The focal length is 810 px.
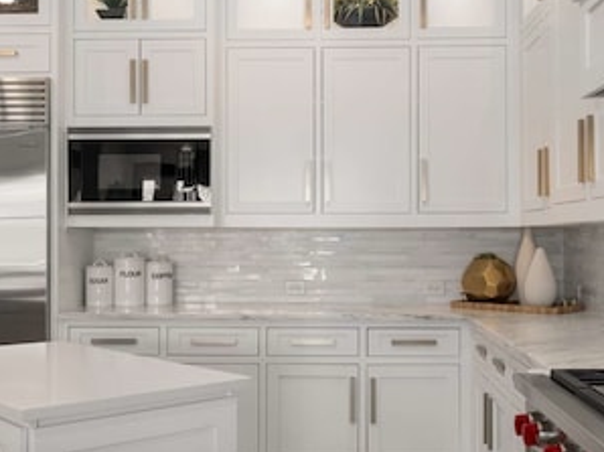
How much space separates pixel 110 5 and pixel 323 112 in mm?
1203

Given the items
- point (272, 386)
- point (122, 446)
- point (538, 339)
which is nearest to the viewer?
point (122, 446)

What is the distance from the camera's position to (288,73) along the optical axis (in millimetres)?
4154

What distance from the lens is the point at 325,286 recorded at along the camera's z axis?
4503mm

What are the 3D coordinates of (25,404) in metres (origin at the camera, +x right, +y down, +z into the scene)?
(-0.63, 0.41, 1.85)

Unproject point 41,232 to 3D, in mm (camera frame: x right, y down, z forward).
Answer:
(-1232, 30, 3863)

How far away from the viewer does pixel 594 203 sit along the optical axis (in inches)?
106

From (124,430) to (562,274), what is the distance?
3.09 m

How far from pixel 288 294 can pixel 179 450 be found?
8.03 ft

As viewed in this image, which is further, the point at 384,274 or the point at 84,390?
the point at 384,274

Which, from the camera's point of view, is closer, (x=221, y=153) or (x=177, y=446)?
(x=177, y=446)

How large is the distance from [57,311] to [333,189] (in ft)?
4.87

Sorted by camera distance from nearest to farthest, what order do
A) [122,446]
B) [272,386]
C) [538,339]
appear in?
[122,446] → [538,339] → [272,386]

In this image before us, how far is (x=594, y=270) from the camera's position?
3.88 metres

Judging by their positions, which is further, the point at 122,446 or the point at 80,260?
the point at 80,260

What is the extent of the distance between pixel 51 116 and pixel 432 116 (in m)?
1.89

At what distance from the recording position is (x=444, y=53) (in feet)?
13.5

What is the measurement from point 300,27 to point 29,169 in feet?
5.00

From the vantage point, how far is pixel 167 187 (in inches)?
162

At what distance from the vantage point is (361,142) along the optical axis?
4.15 metres

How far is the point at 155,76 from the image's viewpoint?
13.5 feet

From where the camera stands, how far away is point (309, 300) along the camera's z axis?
14.6 feet

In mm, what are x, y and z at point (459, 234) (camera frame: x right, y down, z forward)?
(872, 46, 4469)
